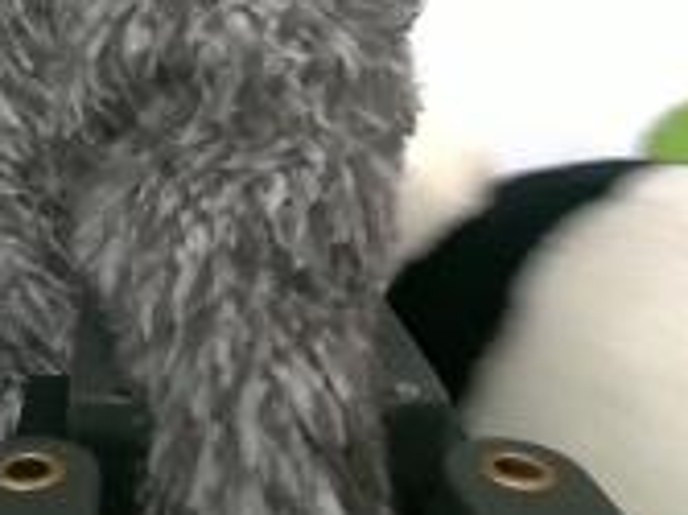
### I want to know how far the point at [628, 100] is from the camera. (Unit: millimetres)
315

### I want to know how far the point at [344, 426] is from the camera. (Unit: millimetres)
74

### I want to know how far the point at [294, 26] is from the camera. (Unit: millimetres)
79

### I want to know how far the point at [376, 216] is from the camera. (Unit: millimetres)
81

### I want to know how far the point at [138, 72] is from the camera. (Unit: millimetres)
79

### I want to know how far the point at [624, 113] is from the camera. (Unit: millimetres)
313

